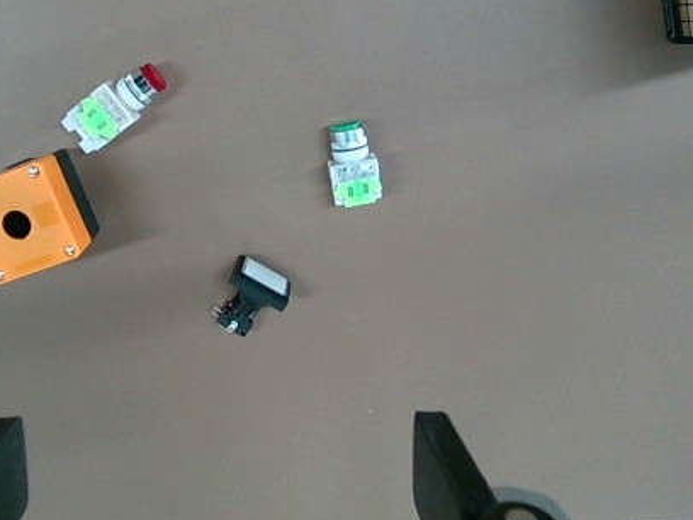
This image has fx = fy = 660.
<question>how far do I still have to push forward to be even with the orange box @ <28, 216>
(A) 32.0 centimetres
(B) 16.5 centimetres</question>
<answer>(A) 32.0 centimetres</answer>
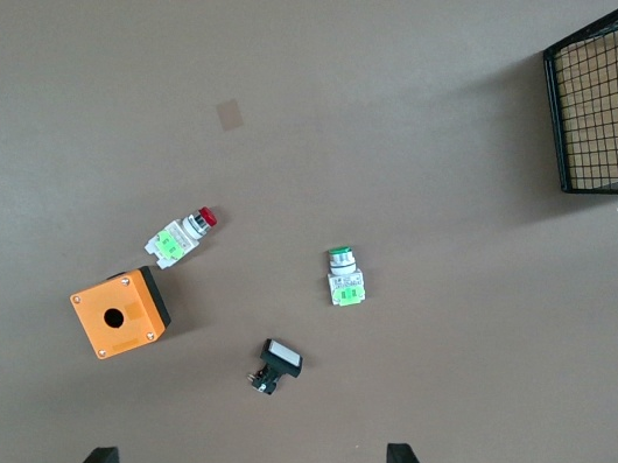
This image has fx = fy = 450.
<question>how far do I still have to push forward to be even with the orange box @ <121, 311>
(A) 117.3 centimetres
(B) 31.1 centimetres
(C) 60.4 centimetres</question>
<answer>(B) 31.1 centimetres</answer>
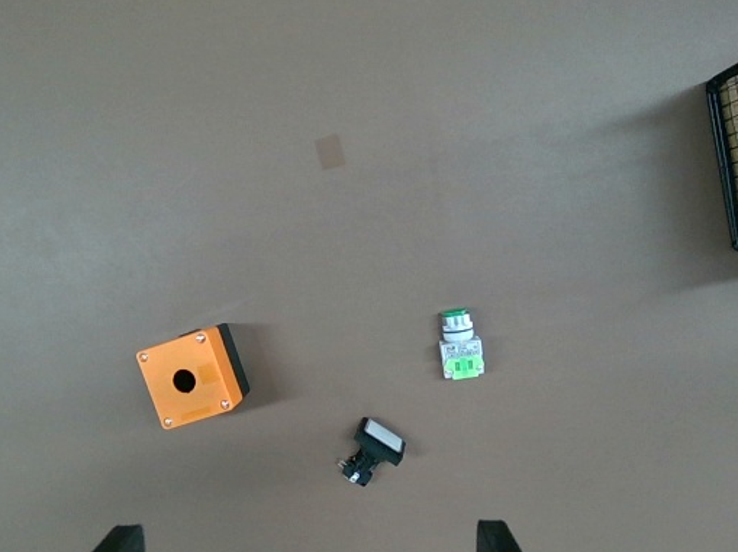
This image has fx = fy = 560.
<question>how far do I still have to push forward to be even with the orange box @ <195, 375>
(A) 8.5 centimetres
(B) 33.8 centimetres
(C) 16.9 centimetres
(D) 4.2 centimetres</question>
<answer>(B) 33.8 centimetres</answer>
